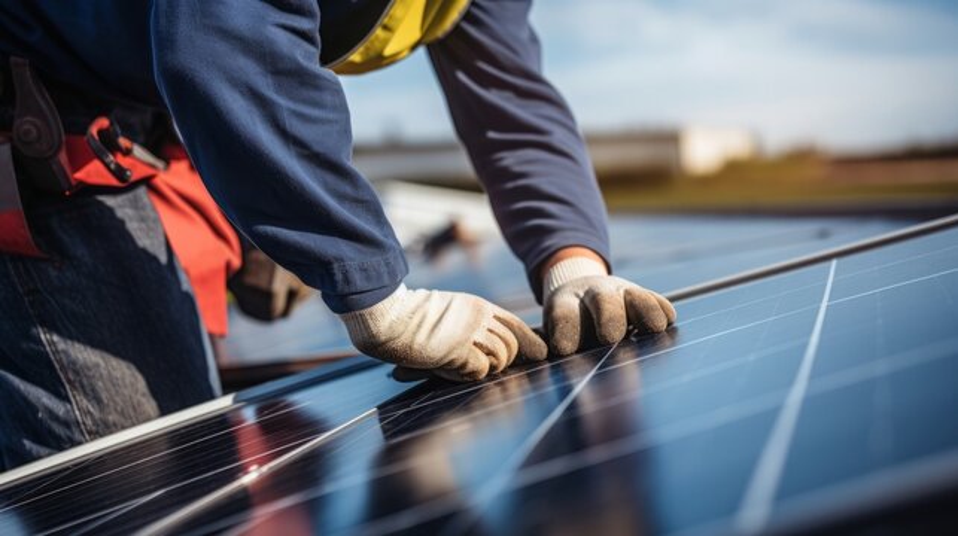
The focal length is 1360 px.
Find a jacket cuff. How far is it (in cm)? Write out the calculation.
Location: (554, 247)
Opposite edges: (526, 273), (605, 240)
Apparent size = √((605 − 526)² + (273 − 240)²) = 86 px
Actual size ≈ 9.1 cm
Depth = focal length × actual size / apparent size = 1360 × 9.1 / 86 = 143.9 cm
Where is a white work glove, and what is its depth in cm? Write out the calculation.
Location: (443, 334)
Opposite edges: (343, 322), (544, 346)
Apparent size = √((544 − 343)² + (346 − 322)²) = 202 px
Actual size ≈ 17.9 cm
Depth = focal length × actual size / apparent size = 1360 × 17.9 / 202 = 120.5 cm
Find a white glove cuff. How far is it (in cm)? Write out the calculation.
Location: (373, 317)
Opposite edges: (349, 334), (405, 292)
Apparent size = √((405 − 349)² + (334 − 292)²) = 70 px
Actual size ≈ 6.1 cm
Depth = focal length × actual size / apparent size = 1360 × 6.1 / 70 = 118.5 cm
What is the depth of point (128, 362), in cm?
145.1
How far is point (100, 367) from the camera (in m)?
1.43
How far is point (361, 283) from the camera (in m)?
1.18
